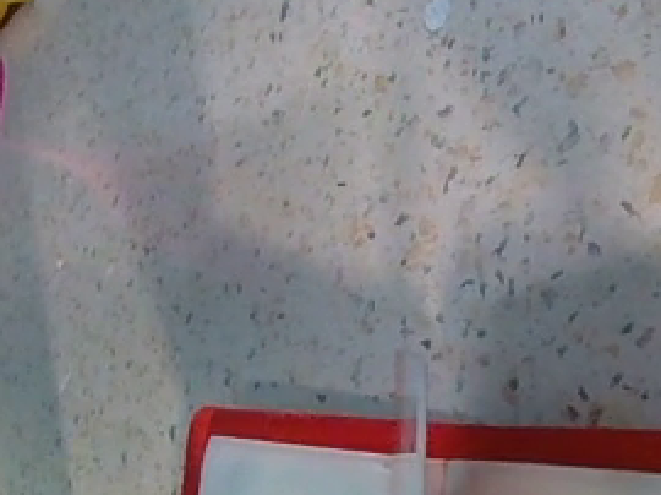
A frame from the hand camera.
1. Estimate the distance between the camera and point <260, 434>. Use a full sentence.
From where the picture was taken, point <260, 434> is about 19.1 cm away.
2. What depth would a depth sensor at the camera report for point <395, 192>? Use a full sentence.
From where the picture was taken, point <395, 192> is about 18.2 cm away.
3. how far between point <500, 50> and point <581, 329>
Use a full sentence.
The distance of point <500, 50> from point <581, 329> is about 5.6 cm.
